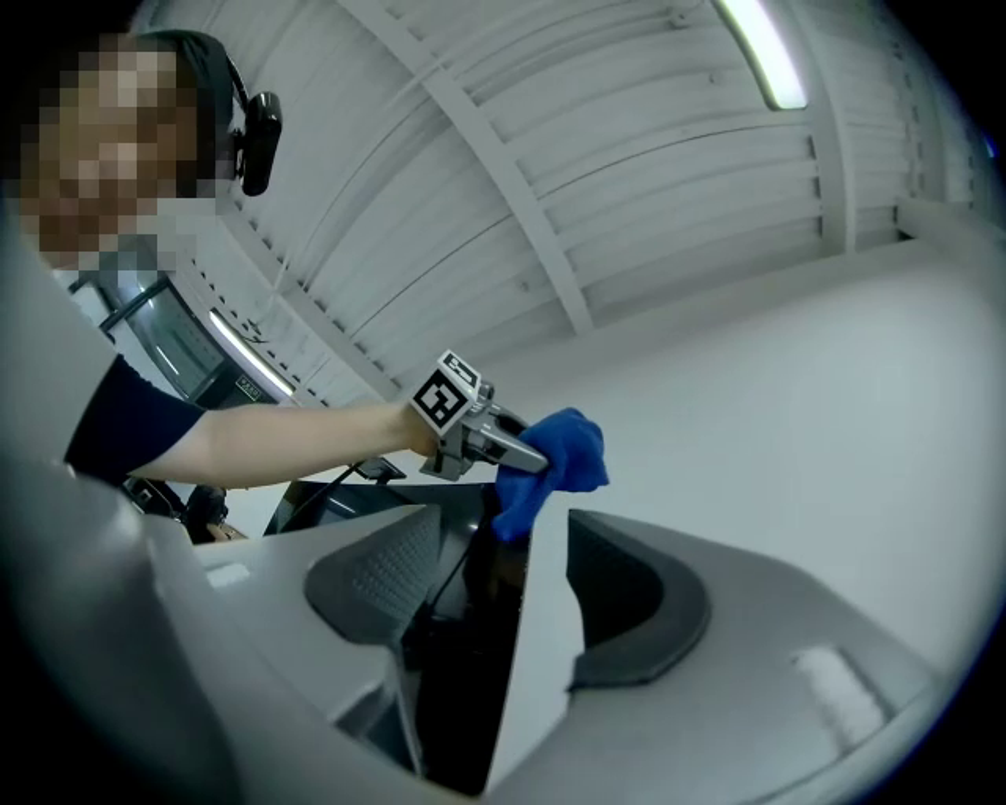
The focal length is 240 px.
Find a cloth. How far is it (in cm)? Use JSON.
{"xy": [555, 455], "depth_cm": 27.8}
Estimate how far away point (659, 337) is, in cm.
94.6
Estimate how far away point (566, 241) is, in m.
1.077
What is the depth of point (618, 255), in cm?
106.9
